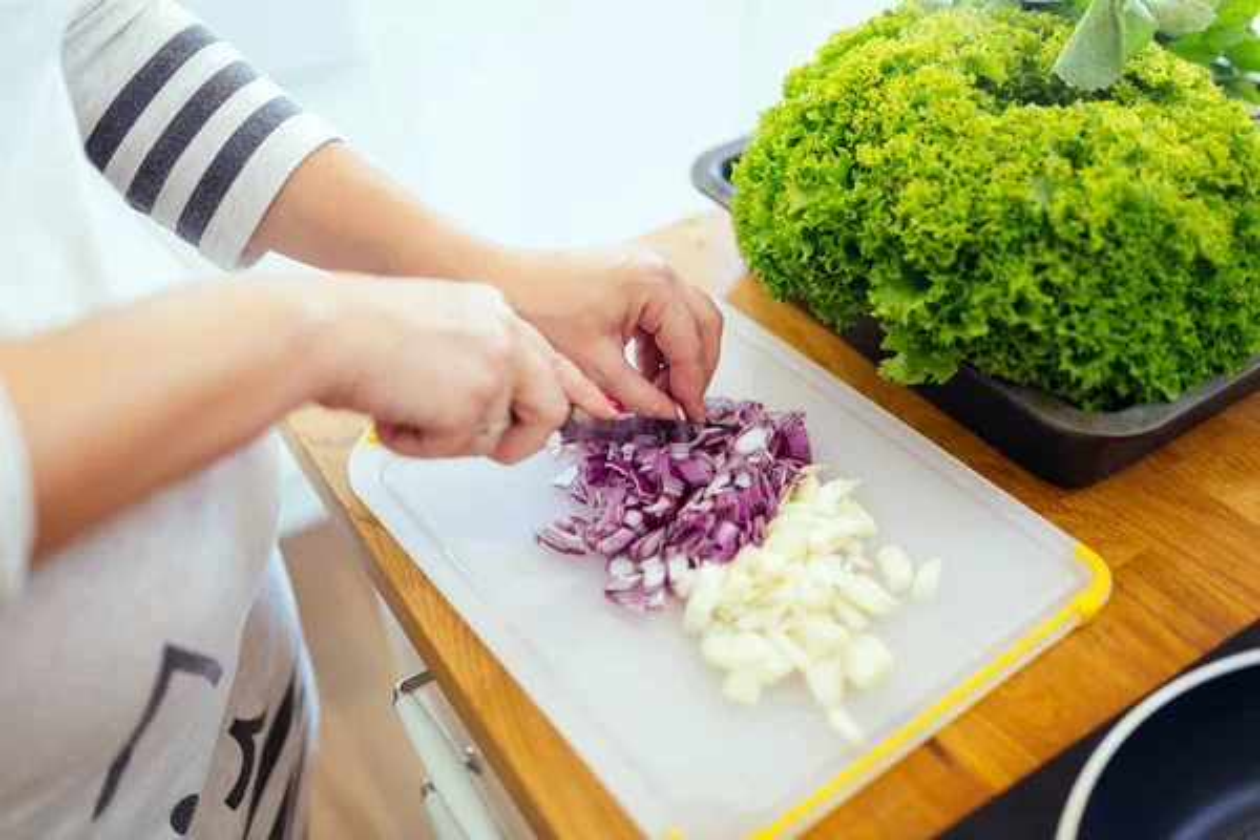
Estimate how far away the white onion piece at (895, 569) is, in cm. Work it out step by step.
Opposite edges: (885, 546), (904, 593)
Actual span ≈ 3.5 cm
Span in the image = √((904 − 885)² + (593 − 546)²) = 51 px
Focal length ≈ 990 px
Depth = focal length × actual span ÷ span in the image = 990 × 3.5 ÷ 51 = 67.9 cm
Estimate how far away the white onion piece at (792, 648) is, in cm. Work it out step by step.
Opposite edges: (769, 631), (806, 668)
Actual span ≈ 3.4 cm
Span in the image = √((806 − 769)² + (668 − 631)²) = 52 px
Depth = focal length × actual span ÷ span in the image = 990 × 3.4 ÷ 52 = 64.7 cm
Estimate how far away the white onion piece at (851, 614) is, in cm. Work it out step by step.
Opposite edges: (832, 604), (867, 628)
Actual span ≈ 2.8 cm
Span in the image = √((867 − 832)² + (628 − 604)²) = 42 px
Depth = focal length × actual span ÷ span in the image = 990 × 2.8 ÷ 42 = 66.0 cm
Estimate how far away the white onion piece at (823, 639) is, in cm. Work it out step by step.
Opposite edges: (788, 634), (852, 634)
Actual span ≈ 4.1 cm
Span in the image = 852 − 788 = 64 px
Depth = focal length × actual span ÷ span in the image = 990 × 4.1 ÷ 64 = 63.4 cm
